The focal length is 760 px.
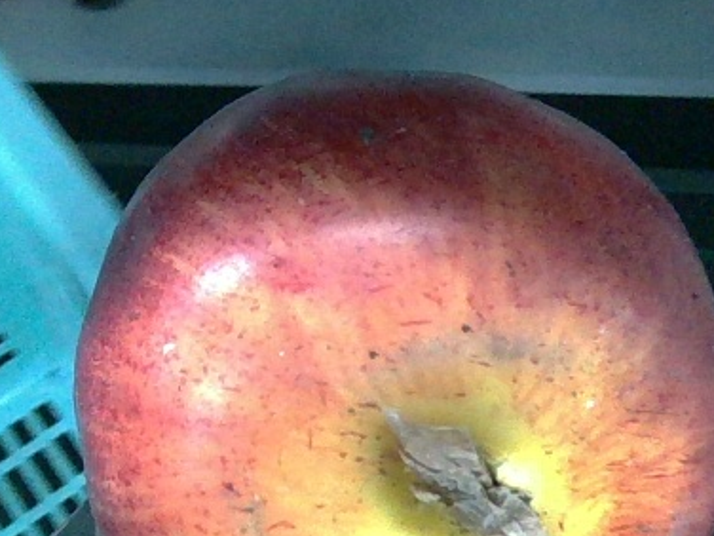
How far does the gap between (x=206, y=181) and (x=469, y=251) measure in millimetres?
24

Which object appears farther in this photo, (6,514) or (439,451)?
(6,514)

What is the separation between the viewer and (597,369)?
0.065 meters

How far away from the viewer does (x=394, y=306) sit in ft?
0.204

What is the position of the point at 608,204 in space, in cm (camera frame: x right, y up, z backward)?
(2.2, 0.6, -6.9)

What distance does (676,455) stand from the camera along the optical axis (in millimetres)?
68

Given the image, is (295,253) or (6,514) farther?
(6,514)

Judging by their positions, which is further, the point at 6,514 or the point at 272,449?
the point at 6,514

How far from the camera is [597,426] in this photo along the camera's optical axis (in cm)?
6.5

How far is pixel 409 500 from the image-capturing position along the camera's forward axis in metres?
0.064

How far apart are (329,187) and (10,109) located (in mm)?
162

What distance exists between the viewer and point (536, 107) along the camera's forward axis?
76 mm

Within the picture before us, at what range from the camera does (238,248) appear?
64 mm

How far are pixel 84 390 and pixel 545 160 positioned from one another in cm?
4.8

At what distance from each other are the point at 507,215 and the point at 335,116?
0.71 inches

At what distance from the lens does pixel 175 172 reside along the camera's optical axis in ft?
0.237

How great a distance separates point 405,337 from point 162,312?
21 mm

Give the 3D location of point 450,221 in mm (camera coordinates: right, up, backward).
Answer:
(8, 4, -63)

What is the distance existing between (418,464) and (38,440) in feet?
1.001

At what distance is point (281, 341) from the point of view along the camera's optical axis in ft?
0.204

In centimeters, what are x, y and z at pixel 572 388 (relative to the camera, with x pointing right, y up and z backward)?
(1.8, -1.0, -6.4)
